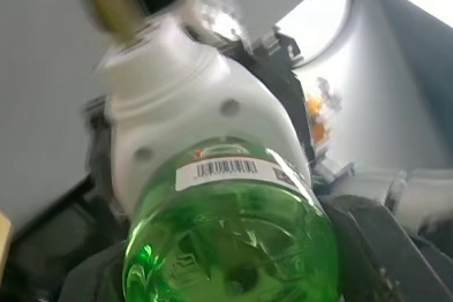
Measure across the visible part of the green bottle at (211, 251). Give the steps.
Real size ≈ 4.0 cm
Opposite edges: (127, 251), (336, 251)
Size in pixels = 336 - 127 = 209 px
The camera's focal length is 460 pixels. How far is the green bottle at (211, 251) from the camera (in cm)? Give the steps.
Depth = focal length · real size / size in pixels = 460 · 4.0 / 209 = 8.8 cm
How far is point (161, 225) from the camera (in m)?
0.087
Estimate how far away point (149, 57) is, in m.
0.114
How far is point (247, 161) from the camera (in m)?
0.094
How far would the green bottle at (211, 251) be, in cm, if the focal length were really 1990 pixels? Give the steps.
Depth = focal length · real size / size in pixels = 1990 · 4.0 / 209 = 38.1 cm
